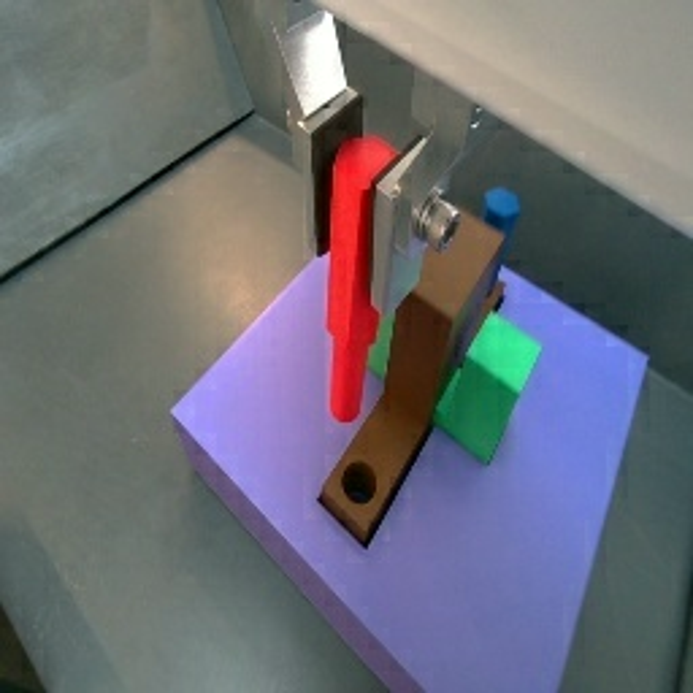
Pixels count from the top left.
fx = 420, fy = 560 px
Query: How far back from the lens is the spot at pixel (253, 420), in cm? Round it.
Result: Approx. 26cm
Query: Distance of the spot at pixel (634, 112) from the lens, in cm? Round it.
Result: Approx. 6cm
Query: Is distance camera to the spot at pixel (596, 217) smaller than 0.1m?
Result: No
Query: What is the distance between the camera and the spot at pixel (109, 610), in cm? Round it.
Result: Approx. 25cm
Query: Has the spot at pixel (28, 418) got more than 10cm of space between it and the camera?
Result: Yes
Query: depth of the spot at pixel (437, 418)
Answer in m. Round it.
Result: Approx. 0.26m
